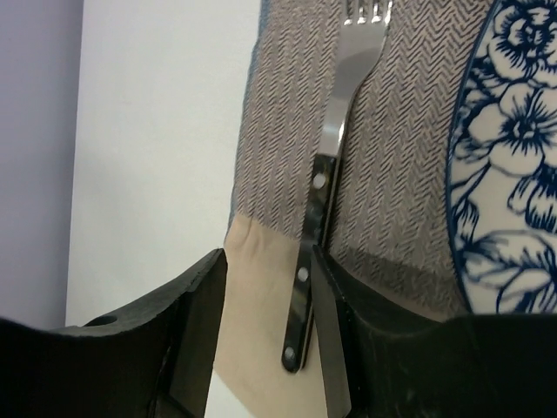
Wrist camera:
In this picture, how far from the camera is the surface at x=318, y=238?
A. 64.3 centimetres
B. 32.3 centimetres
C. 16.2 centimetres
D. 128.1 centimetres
C

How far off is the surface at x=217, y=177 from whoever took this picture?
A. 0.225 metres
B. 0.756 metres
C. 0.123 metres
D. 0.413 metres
A

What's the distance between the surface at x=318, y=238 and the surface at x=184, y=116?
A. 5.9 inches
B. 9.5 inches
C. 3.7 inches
A

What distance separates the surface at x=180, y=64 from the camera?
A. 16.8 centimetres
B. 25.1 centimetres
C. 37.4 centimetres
B

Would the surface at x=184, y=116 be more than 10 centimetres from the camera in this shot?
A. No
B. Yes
B

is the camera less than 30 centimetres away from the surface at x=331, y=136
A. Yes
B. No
A

